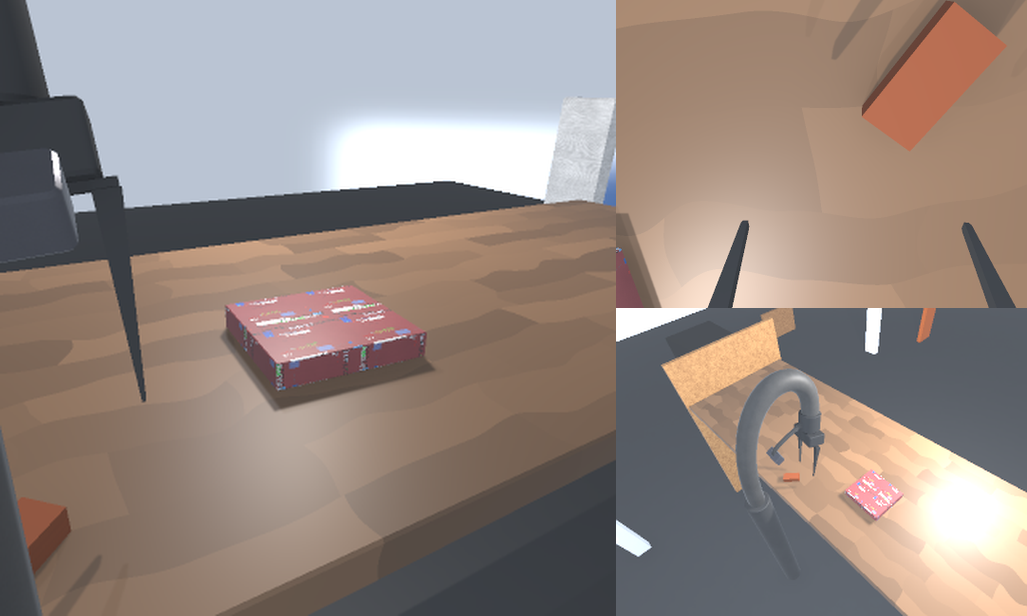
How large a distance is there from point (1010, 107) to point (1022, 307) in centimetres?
12.8

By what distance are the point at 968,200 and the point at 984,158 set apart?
0.082ft

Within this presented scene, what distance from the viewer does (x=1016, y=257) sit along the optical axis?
0.203 m

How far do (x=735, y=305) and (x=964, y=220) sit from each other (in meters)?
0.157

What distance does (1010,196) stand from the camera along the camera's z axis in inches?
7.39

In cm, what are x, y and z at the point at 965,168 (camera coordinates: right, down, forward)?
(7.4, 0.7, 18.4)

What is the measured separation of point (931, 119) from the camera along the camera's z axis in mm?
158

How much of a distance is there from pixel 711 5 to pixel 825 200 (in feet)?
0.370

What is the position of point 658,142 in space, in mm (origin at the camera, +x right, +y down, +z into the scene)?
(-88, -6, 199)

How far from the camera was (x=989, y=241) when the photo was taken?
200 millimetres

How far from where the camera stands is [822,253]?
0.217m

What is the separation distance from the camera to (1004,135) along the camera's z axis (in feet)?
0.573

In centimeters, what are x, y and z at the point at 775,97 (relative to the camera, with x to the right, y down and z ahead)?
(-2.3, -2.8, 18.1)

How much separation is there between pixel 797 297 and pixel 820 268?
2.9cm

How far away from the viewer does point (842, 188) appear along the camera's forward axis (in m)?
0.198

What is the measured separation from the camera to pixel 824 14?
0.162 metres

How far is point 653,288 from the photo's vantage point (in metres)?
0.246

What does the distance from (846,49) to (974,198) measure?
10.2cm
